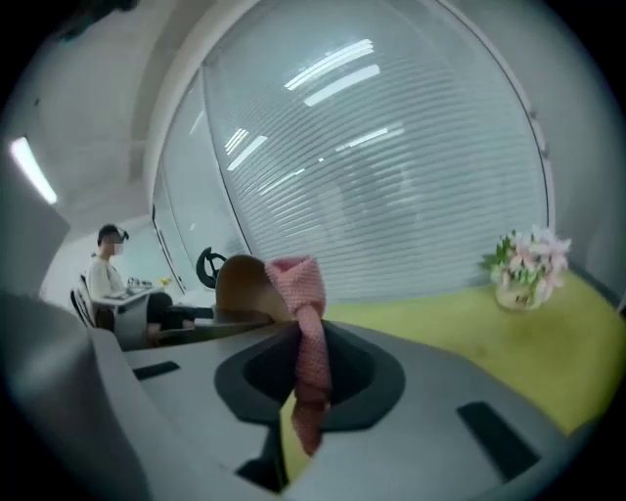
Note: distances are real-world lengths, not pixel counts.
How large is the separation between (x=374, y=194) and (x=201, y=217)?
999mm

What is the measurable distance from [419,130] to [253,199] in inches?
22.97

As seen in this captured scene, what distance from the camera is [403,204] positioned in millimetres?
331

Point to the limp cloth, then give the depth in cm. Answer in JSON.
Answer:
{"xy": [299, 285], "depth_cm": 10.5}

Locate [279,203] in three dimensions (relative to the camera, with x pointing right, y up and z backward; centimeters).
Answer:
(-12.2, 16.4, -50.6)

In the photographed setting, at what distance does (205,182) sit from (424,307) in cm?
108.6

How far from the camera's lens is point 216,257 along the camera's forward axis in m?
0.670

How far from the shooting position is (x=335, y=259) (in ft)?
1.598

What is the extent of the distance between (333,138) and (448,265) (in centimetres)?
47.0

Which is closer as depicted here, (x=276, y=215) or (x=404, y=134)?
(x=404, y=134)

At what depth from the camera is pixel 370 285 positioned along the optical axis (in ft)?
1.490

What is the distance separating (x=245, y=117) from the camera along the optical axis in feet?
1.435

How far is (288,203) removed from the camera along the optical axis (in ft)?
1.608

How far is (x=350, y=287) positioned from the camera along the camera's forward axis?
49.4 cm

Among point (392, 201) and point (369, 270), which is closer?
point (392, 201)

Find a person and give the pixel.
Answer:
[107, 278]

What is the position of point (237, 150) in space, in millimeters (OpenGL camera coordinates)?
(-317, 412, -507)

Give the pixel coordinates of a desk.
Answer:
(132, 293)

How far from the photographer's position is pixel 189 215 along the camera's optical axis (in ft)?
2.991

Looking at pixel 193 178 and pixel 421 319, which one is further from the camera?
pixel 193 178
